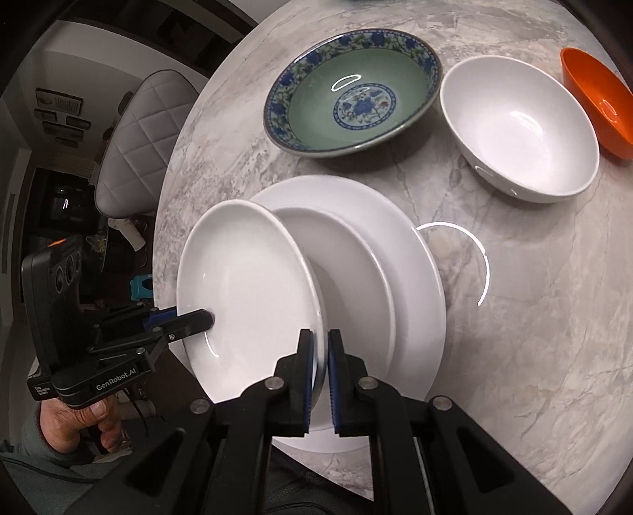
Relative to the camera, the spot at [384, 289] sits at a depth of 145 millimeters.
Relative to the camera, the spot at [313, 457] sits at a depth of 181 millimeters.
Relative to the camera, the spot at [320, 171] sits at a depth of 200 millimeters.
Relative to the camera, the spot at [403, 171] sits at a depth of 163 millimeters.
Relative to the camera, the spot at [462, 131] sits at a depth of 123 millimeters.
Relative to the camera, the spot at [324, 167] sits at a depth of 198 millimeters.
